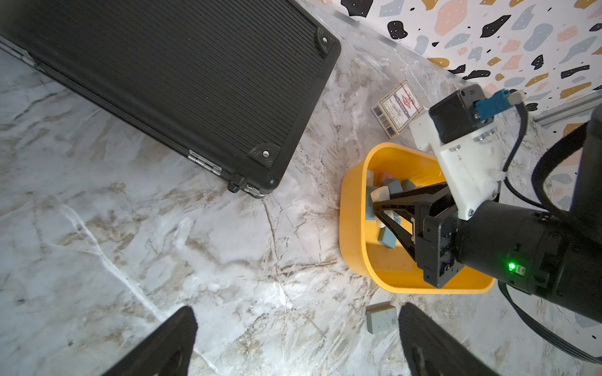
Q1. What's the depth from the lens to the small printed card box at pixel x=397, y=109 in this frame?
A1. 34.3 centimeters from the camera.

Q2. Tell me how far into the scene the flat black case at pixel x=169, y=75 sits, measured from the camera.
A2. About 18.0 centimeters from the camera.

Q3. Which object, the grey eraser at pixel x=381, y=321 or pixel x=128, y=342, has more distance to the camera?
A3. My answer is the grey eraser at pixel x=381, y=321.

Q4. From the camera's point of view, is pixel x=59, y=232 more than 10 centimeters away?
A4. Yes

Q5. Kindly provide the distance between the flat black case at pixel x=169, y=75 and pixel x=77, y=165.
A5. ~11.7 centimeters

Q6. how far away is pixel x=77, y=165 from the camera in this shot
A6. 19.3 centimeters or so.

